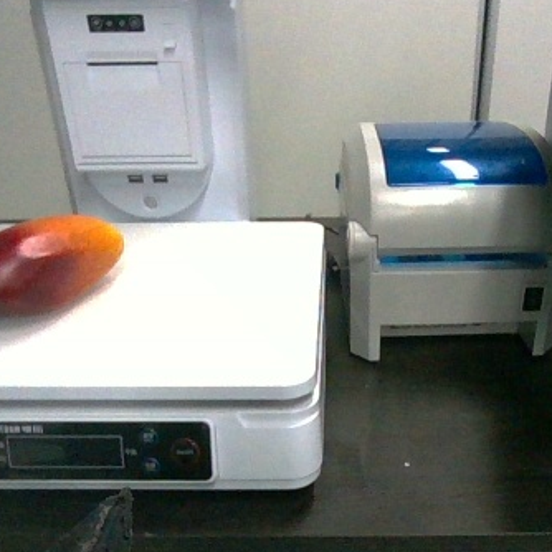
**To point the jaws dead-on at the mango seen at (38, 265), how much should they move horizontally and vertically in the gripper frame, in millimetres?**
Left by 198 mm, down by 85 mm.

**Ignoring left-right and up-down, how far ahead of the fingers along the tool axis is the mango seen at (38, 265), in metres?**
Approximately 0.312 m.

